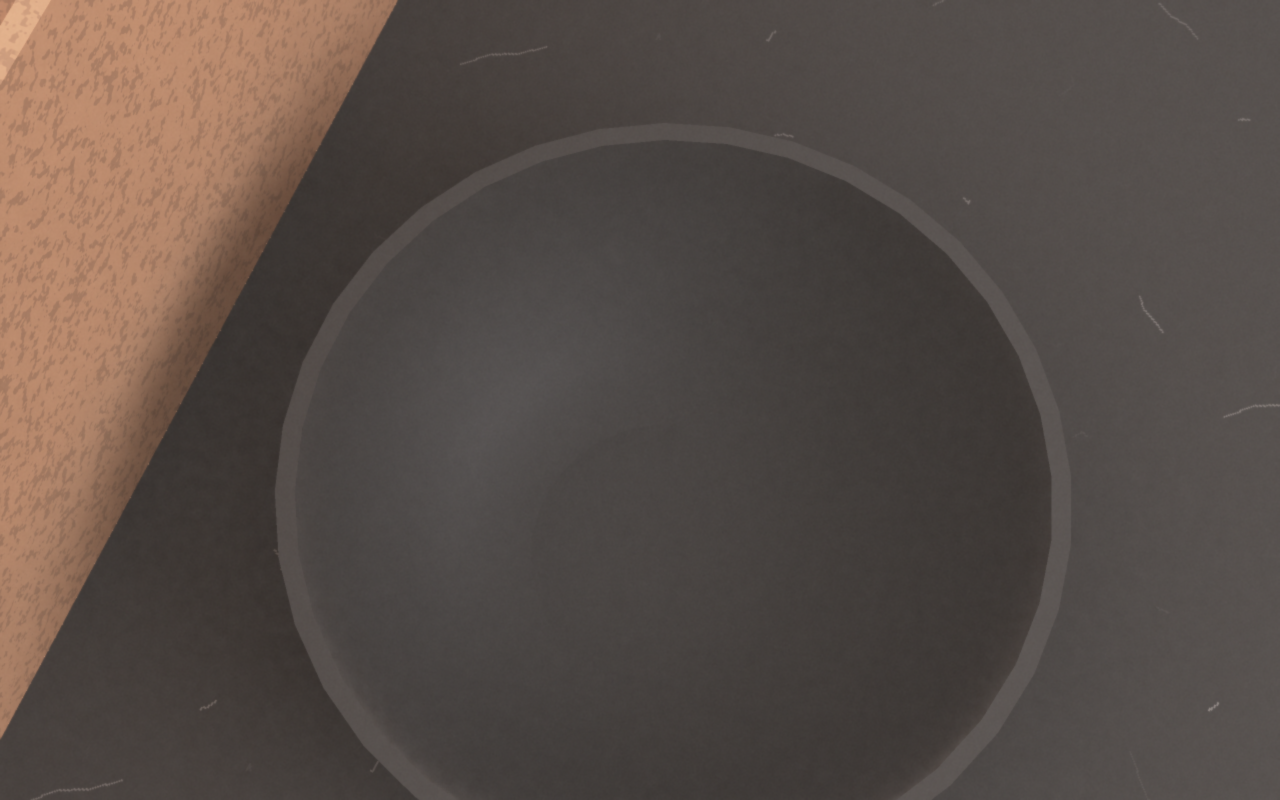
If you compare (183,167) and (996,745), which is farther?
(996,745)

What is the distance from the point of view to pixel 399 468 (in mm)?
358

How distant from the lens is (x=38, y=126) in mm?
281

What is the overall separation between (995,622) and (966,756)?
3.0 centimetres

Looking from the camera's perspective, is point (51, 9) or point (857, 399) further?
point (857, 399)

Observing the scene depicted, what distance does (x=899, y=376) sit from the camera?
36.2cm

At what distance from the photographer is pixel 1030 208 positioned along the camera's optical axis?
39.3cm

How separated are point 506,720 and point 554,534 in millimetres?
35

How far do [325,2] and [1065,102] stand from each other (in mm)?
137

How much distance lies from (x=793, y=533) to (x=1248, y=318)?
0.09 meters

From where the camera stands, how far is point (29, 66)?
0.27 metres

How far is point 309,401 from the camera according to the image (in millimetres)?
330

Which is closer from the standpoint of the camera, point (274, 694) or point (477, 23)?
point (274, 694)

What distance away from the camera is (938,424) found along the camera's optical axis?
0.36m

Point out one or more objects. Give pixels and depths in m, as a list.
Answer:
- bowl [673,483]: 0.371 m

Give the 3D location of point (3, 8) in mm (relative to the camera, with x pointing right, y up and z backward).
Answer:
(-119, 73, -400)

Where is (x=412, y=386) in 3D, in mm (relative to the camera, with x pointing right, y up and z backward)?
(-38, 2, -358)

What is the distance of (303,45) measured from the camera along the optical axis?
36.5 centimetres
